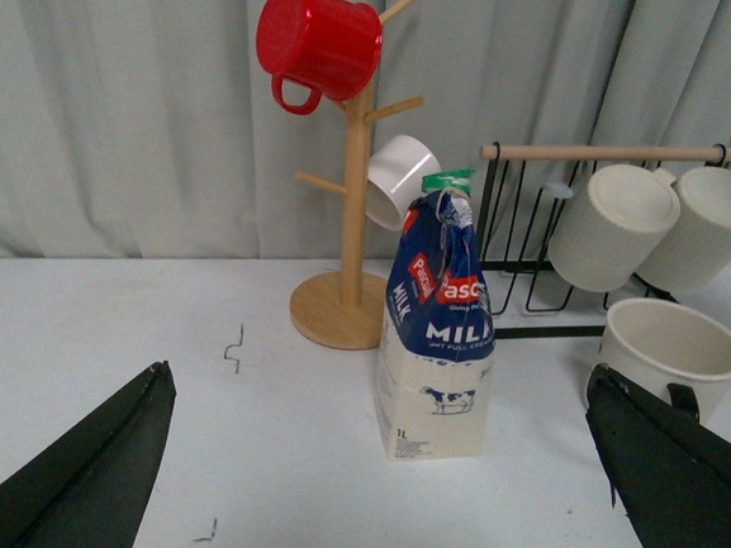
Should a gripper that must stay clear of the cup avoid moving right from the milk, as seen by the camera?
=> Yes.
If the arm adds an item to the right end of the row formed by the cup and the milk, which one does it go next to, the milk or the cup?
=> The cup.
